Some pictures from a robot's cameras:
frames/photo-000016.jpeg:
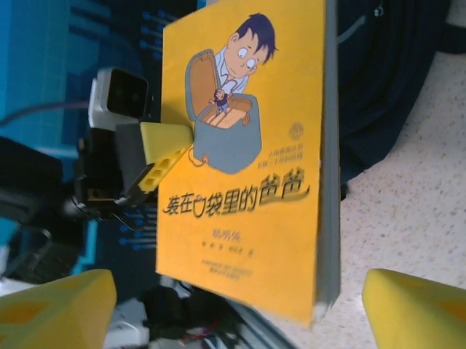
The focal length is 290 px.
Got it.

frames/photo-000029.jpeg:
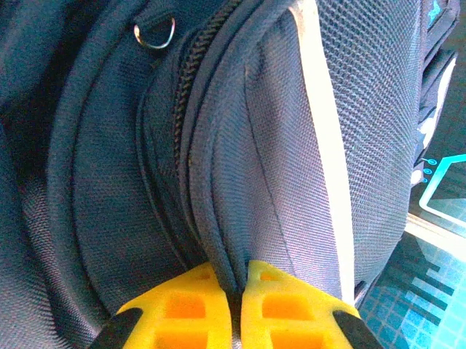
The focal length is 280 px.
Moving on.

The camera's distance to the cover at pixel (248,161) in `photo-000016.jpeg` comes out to 18.1 centimetres.
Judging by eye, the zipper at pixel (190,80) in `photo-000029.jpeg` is 6.8 centimetres from the camera.
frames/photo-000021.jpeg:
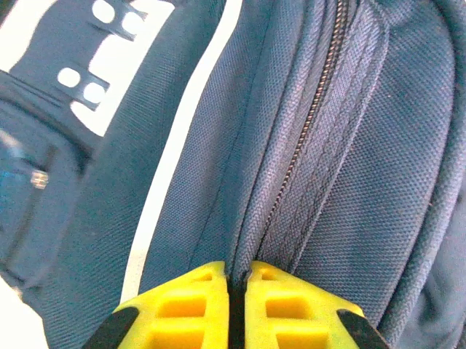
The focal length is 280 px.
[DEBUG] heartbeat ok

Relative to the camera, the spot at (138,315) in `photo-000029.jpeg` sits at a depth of 6.1 centimetres.
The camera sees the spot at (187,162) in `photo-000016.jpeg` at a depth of 21.8 centimetres.
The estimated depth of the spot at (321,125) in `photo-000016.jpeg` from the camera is 15.2 centimetres.
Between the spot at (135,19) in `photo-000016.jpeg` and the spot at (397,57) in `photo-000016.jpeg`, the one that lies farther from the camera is the spot at (135,19) in `photo-000016.jpeg`.
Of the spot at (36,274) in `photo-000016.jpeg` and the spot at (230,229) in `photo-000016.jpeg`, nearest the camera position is the spot at (230,229) in `photo-000016.jpeg`.
